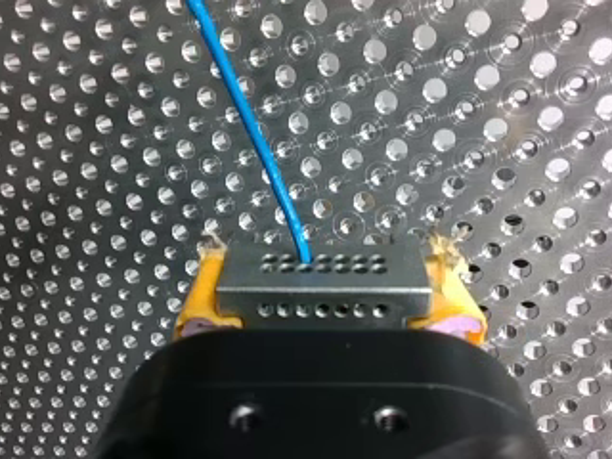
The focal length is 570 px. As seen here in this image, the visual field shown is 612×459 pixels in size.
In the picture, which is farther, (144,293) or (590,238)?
(144,293)

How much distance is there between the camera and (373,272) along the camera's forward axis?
0.395 ft

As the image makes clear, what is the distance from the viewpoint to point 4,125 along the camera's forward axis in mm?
308

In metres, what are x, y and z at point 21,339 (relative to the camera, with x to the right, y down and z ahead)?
(-0.181, 0.070, 0.371)

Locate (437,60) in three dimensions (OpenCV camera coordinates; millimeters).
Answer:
(51, -66, 223)

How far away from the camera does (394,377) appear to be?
0.079 m

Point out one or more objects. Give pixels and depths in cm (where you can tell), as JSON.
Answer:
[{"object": "grey connector", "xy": [320, 291], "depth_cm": 11.5}, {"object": "blue cable", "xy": [253, 134]}]

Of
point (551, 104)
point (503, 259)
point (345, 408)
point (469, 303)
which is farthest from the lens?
point (503, 259)

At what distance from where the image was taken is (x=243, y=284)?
4.64 inches

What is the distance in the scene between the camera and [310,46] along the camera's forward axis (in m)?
0.238

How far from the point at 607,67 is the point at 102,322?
0.288 metres

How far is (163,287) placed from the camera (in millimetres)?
315

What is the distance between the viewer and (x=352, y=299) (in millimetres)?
116

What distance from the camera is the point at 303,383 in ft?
0.257

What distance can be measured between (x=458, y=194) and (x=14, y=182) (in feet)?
0.786

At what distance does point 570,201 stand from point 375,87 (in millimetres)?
90

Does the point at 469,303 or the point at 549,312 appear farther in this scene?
the point at 549,312

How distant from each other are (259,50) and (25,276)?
20.7 cm
